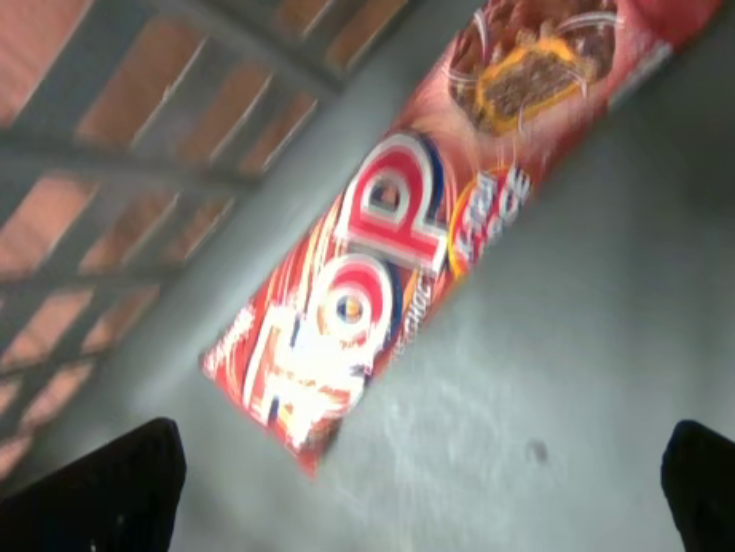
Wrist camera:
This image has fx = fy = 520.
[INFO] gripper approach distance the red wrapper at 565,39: 7 cm
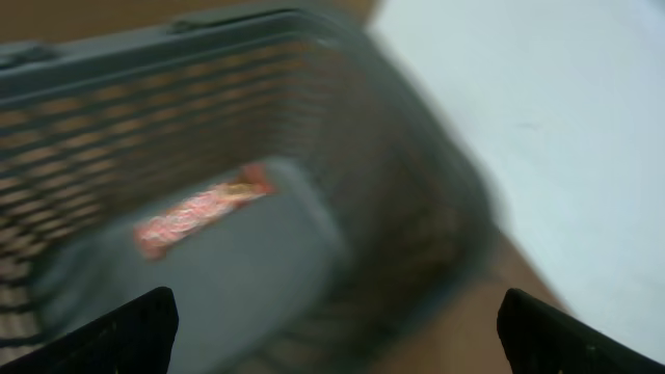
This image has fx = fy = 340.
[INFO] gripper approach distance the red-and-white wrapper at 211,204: 33 cm
